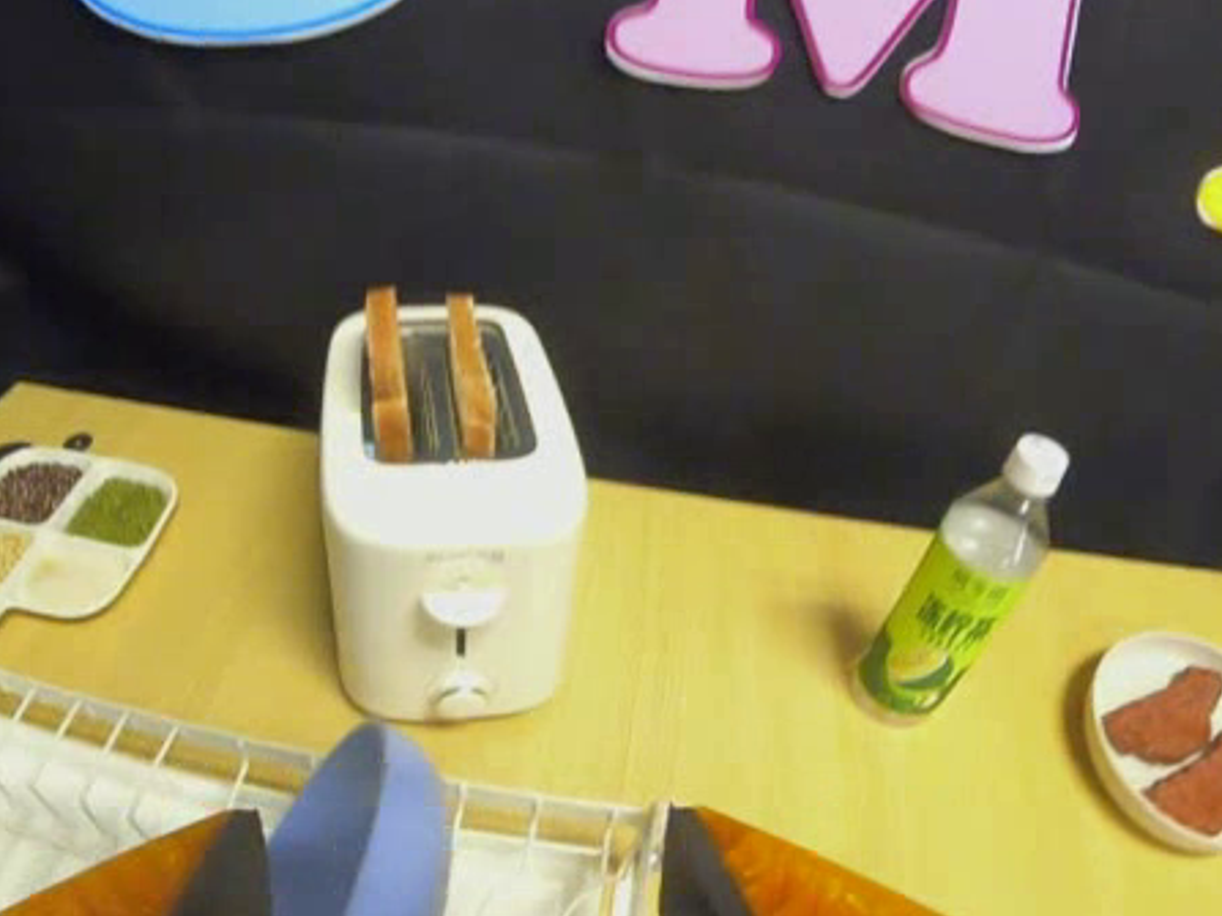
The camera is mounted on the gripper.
[INFO] estimated width of the white two-slot toaster at [452, 545]: 0.12 metres.
[INFO] the small white round plate at [1193, 742] camera distance: 0.43 metres.
[INFO] less depth (the white four-compartment dish at [47, 534] vs the green label at [952, 594]): The green label.
